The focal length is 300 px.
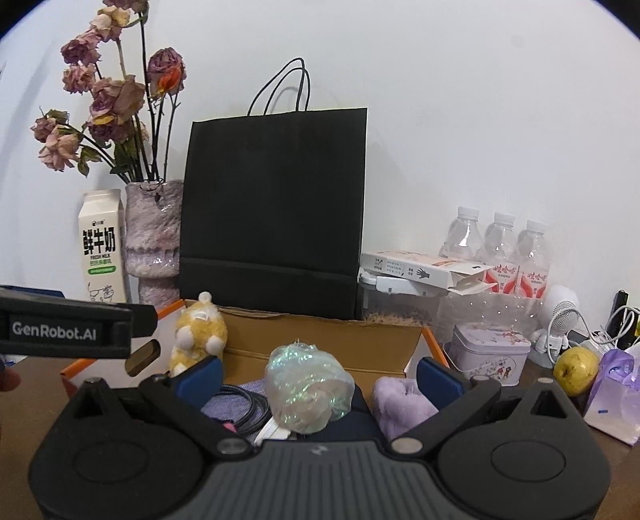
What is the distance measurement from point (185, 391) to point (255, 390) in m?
0.23

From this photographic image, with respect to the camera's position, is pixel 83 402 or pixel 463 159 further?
pixel 463 159

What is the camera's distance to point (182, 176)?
1.563 ft

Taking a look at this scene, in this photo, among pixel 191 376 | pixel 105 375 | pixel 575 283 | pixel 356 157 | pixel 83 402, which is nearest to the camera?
pixel 83 402

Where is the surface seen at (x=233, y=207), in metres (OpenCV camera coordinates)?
(-0.112, -0.105, 0.363)

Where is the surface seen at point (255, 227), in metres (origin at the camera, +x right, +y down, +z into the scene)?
(-0.083, -0.078, 0.363)

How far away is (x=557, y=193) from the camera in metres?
0.37

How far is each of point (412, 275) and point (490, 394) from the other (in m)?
0.27

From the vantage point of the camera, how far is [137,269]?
0.39 meters

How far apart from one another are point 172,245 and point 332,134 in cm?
27.3

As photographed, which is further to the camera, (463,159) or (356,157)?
(463,159)

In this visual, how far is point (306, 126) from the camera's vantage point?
1.044 ft

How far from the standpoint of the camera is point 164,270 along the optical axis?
397 mm

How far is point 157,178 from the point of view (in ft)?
1.20

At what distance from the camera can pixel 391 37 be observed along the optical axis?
1.157 feet

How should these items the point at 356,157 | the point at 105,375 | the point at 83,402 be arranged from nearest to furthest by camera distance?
the point at 83,402
the point at 105,375
the point at 356,157

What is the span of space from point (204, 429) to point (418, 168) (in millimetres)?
450

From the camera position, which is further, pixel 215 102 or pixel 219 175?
pixel 215 102

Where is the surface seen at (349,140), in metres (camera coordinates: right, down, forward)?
(0.033, -0.169, 0.307)

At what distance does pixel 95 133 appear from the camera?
274 millimetres

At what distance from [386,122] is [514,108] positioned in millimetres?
231

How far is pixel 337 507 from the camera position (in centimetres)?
3.9
